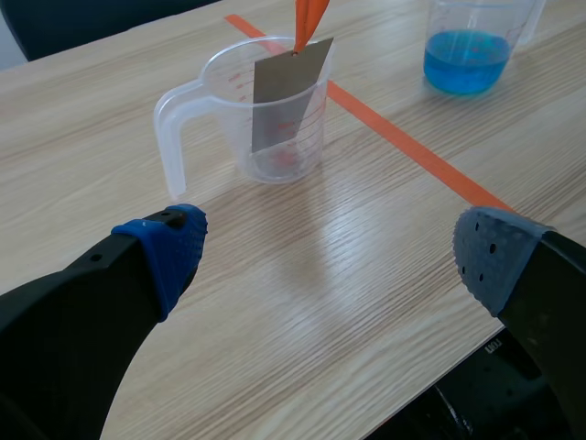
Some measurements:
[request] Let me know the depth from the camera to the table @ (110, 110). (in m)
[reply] ~0.395 m
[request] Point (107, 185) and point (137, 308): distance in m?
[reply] ~0.267 m
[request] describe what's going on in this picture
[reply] two black gripper fingers with blue textured tips are open over a light wood table. ahead of them is a clear plastic measuring cup with a flat grey piece and something orange sticking out of it, and another cup farther off holds some colored liquid. an orange strip runs diagonally across the tabletop.
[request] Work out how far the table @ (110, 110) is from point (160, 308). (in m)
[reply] ~0.370 m
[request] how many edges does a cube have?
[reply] 12 edges
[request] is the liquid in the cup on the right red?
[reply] no, it's blue
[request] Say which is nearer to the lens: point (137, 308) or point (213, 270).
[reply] point (137, 308)
